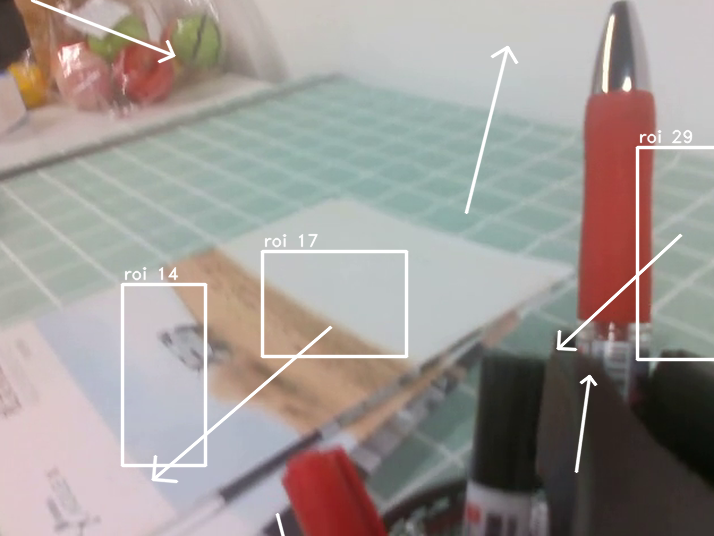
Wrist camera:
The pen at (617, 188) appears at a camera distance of 118 millimetres.
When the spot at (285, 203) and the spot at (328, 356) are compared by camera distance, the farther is the spot at (285, 203).
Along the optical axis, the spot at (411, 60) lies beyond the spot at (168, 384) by 413 millimetres.
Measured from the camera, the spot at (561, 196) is 533 millimetres away.
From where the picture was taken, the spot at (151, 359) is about 392 millimetres away.
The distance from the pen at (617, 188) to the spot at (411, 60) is 700 millimetres.
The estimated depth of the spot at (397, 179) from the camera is 593 millimetres.
